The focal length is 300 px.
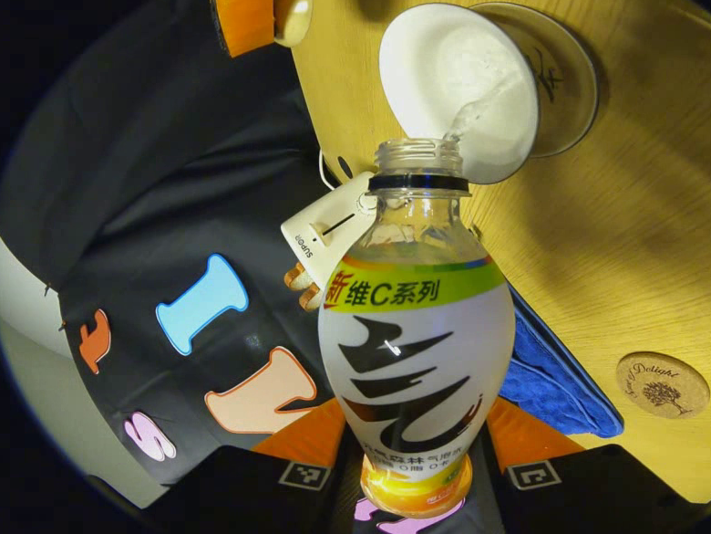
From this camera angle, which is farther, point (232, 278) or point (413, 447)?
point (232, 278)

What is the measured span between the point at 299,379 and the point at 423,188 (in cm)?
67.0

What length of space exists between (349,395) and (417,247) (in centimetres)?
5.6

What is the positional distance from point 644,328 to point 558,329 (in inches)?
4.56

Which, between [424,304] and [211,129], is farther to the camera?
[211,129]

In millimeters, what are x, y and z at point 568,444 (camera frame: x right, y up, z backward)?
(67, -70, -61)

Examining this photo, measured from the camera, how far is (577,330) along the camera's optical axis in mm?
207

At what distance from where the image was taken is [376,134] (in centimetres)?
36.5

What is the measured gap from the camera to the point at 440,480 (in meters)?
0.089

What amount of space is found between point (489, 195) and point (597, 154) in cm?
11.9

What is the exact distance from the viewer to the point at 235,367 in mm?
672

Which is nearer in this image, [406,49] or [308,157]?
[406,49]

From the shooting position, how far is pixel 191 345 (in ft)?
2.283

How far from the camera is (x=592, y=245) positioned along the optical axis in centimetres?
14.3

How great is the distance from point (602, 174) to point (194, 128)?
1.058 meters

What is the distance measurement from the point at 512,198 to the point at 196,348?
2.668 ft

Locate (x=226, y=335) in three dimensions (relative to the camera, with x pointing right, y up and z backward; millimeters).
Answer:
(-347, -196, -700)

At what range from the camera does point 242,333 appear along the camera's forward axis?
0.700 metres

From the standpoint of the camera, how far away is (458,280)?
3.01 inches

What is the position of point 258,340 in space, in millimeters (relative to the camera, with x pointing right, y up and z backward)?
(-253, -203, -694)

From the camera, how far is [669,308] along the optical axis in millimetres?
96

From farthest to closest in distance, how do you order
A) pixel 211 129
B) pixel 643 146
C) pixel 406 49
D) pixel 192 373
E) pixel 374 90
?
1. pixel 211 129
2. pixel 192 373
3. pixel 374 90
4. pixel 406 49
5. pixel 643 146

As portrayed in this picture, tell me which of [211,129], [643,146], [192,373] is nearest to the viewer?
[643,146]
